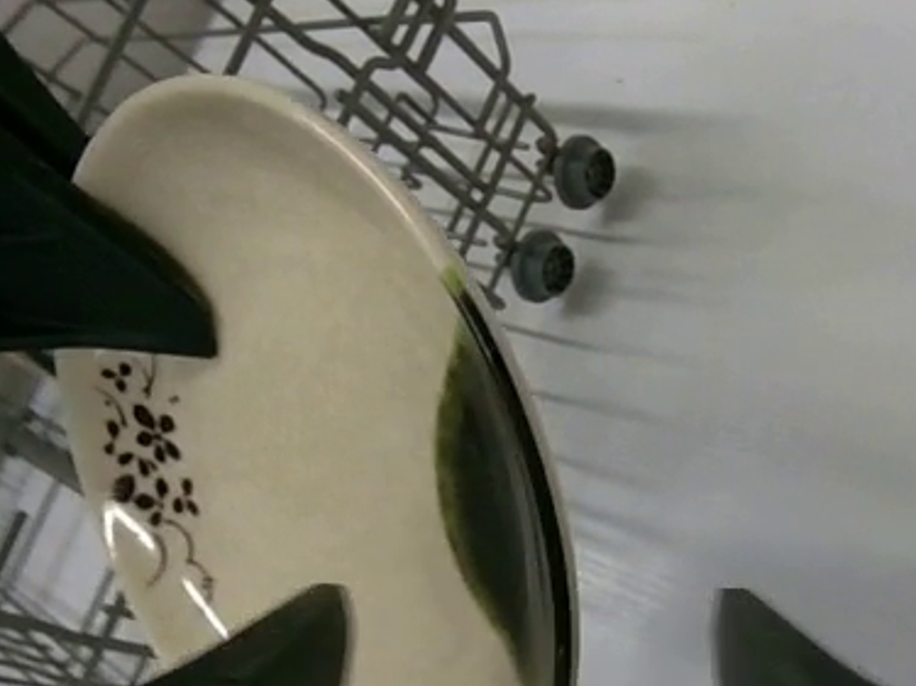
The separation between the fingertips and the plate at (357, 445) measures 0.056m.
